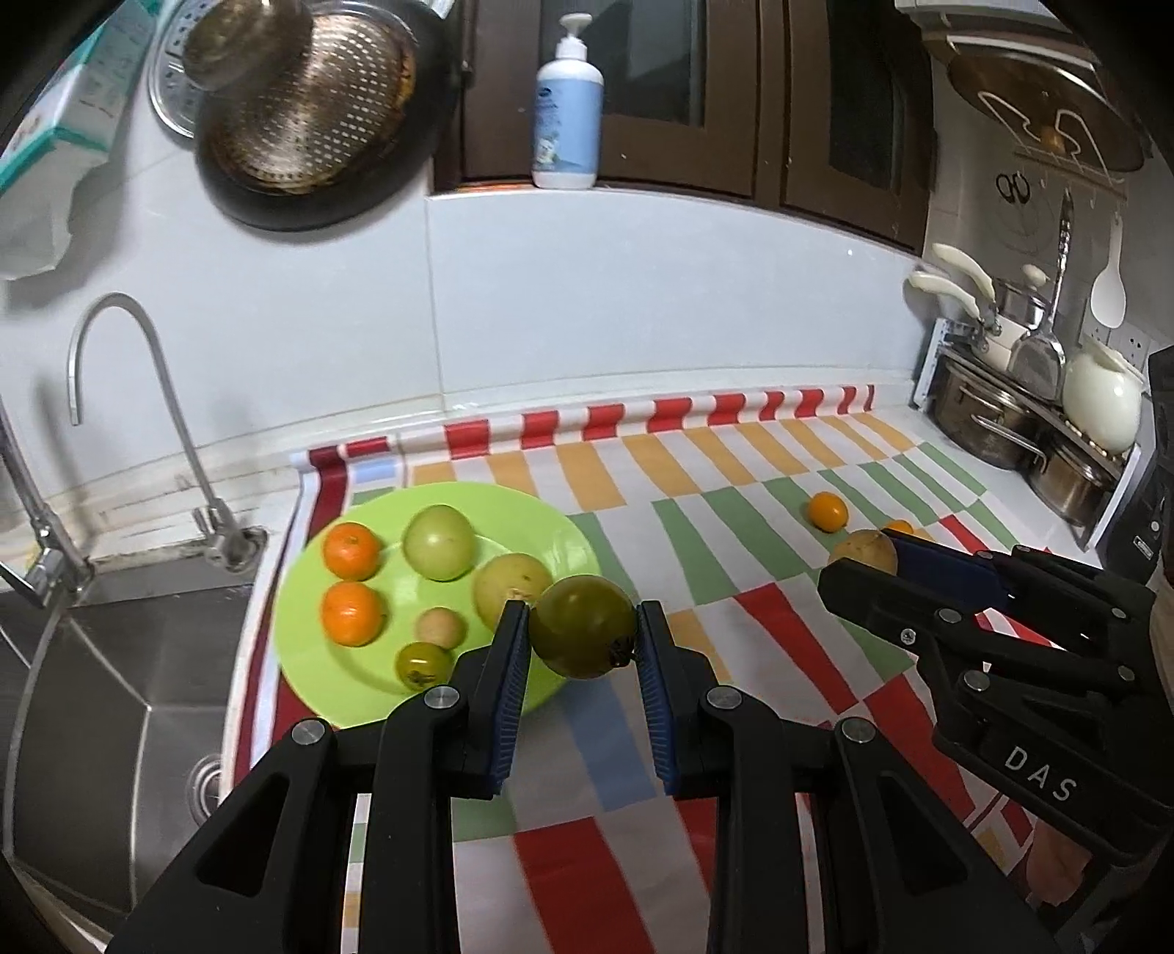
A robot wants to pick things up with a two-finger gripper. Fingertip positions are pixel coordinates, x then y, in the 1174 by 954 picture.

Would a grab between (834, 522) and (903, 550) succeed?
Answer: No

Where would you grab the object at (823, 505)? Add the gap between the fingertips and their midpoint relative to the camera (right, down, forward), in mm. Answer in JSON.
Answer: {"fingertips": [[795, 496], [856, 545]], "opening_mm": 77, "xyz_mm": [212, 18, 353]}

